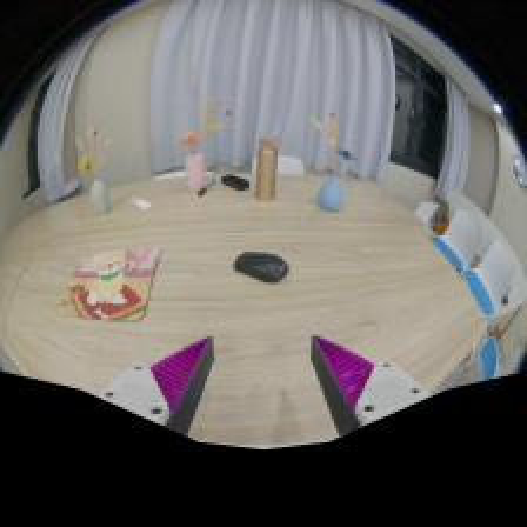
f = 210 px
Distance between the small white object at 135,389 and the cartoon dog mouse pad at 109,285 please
38.0 cm

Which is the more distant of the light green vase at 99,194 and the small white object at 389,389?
The light green vase

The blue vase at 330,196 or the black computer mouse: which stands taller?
The blue vase

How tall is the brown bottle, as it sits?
20.8 cm

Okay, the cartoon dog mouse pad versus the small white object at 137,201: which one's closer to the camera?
The cartoon dog mouse pad

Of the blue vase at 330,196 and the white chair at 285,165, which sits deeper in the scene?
The white chair

